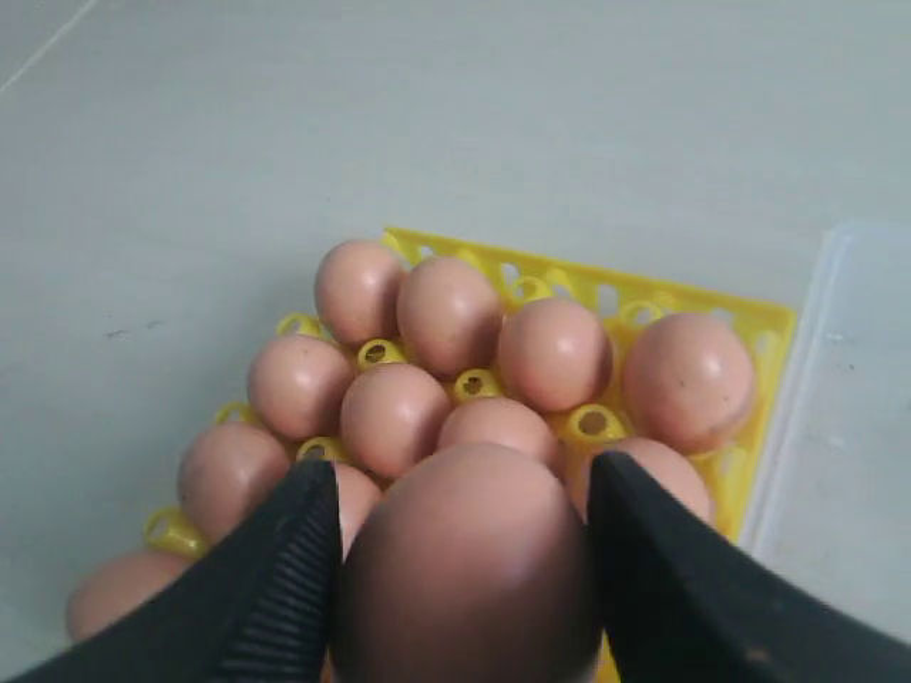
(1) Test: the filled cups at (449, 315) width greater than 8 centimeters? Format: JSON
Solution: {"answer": false}
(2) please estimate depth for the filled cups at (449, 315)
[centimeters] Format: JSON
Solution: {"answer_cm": 25.6}
